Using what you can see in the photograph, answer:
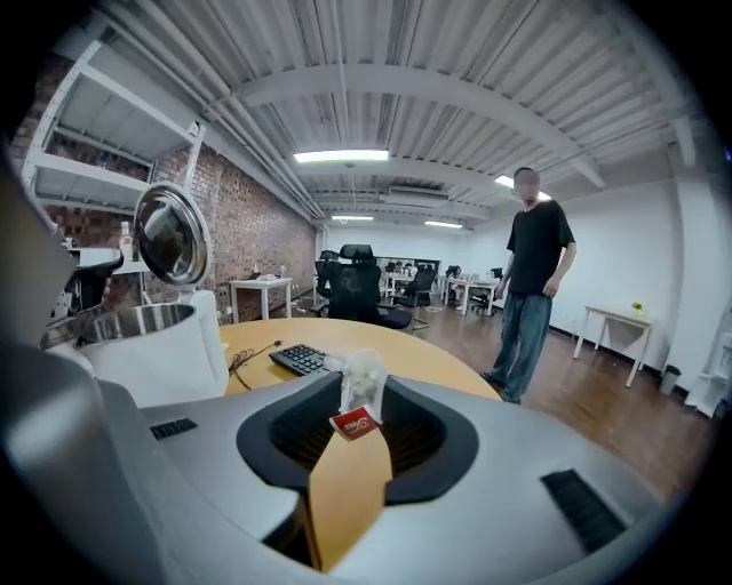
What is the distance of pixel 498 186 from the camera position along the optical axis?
241.9 cm

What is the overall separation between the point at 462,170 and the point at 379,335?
3.286 metres

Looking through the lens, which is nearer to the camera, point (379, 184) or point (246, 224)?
point (246, 224)

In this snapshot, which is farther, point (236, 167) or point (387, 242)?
point (387, 242)

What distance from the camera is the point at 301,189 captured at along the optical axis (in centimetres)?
283.7

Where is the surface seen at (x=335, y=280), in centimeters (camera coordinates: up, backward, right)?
(10.7, -165.2, -28.7)

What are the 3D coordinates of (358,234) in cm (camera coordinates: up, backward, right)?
(164.0, -483.5, -19.7)

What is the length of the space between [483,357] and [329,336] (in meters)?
1.948

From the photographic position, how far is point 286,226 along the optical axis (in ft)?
10.976

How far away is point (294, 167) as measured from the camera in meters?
2.535

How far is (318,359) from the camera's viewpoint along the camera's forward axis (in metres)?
0.427

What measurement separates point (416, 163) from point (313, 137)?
1649mm

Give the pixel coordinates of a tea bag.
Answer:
(364, 384)

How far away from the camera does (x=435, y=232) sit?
476.7 centimetres

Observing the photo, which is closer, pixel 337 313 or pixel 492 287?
pixel 337 313

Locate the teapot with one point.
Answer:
(150, 342)

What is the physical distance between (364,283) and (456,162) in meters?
2.650

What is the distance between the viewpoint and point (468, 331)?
2457 millimetres

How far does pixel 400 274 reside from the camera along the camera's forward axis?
406.6 cm
